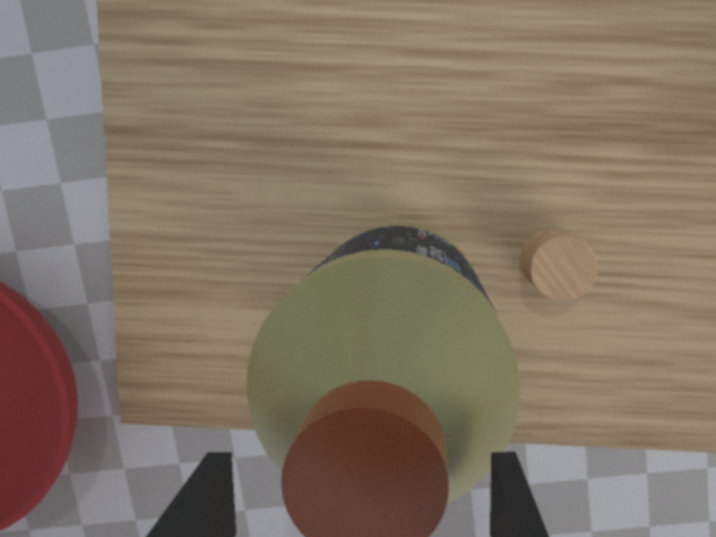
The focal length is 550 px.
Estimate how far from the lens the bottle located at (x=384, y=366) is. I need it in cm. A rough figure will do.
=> 11
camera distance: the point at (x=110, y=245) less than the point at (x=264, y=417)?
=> Nope
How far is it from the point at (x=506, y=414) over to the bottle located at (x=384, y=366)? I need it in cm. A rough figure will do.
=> 4
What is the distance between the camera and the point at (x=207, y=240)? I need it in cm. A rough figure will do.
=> 24
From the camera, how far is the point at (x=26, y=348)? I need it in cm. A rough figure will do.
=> 26
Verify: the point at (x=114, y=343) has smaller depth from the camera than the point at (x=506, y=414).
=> Nope
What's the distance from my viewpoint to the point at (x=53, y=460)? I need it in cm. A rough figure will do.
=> 25
